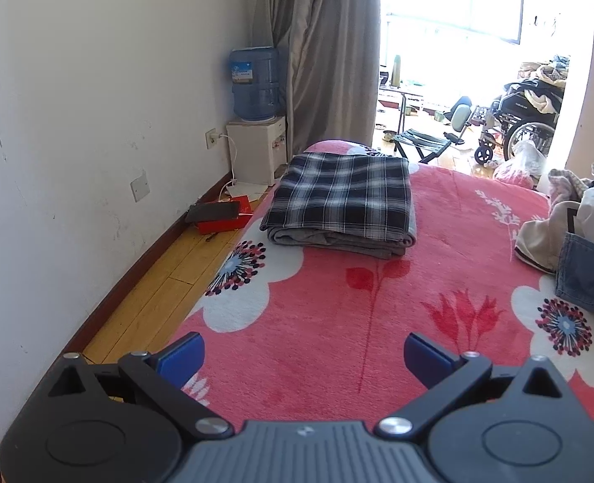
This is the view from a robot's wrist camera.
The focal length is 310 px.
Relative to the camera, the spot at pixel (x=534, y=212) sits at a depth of 61.0 cm.
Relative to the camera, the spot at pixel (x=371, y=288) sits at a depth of 44.6 cm.
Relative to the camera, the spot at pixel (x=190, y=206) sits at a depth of 141.7 cm.
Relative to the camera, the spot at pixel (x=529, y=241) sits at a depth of 51.6 cm.
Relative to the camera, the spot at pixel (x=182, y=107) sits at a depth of 120.5 cm.
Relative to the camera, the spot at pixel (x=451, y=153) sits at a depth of 221.6 cm.
